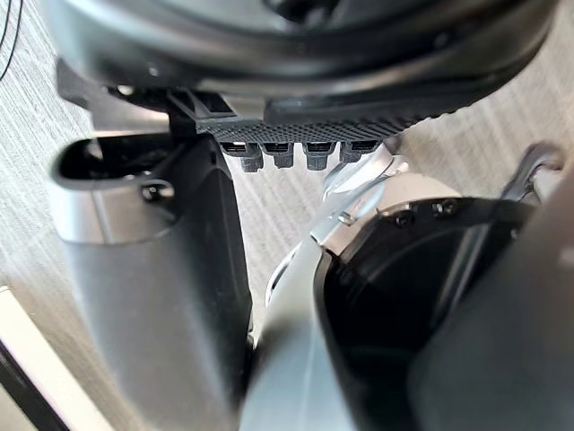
**Question:** From the camera, how far is the surface at (237, 257)?
A: 12.9 centimeters
B: 3.1 centimeters
C: 26.3 centimeters
D: 6.3 centimeters
**Answer:** D

**Question:** Looking at this photo, what's the depth of the surface at (304, 372)?
A: 3.2 centimeters
B: 1.7 centimeters
C: 5.9 centimeters
D: 0.9 centimeters
**Answer:** C

**Question:** Could you estimate how far the surface at (237, 382) is from the camera?
A: 2.9 centimeters
B: 6.1 centimeters
C: 12.7 centimeters
**Answer:** B

**Question:** Report the depth value at the surface at (444, 323).
A: 7.3 centimeters
B: 4.5 centimeters
**Answer:** A

**Question:** Tell which is farther away: the surface at (129, 256) or the surface at (443, 267).
A: the surface at (443, 267)
B: the surface at (129, 256)
**Answer:** A

**Question:** How far from the surface at (304, 372) is the surface at (237, 257)?
A: 7.8 centimeters
B: 4.7 centimeters
C: 2.9 centimeters
D: 12.8 centimeters
**Answer:** C

**Question:** How far into the scene is the surface at (306, 240), counting from the camera?
A: 6.4 centimeters
B: 11.2 centimeters
**Answer:** B

**Question:** I need the actual distance from the surface at (237, 382) to the surface at (129, 256), not the on-screen one.
A: 1.6 centimeters
B: 5.9 centimeters
C: 2.4 centimeters
D: 3.8 centimeters
**Answer:** D

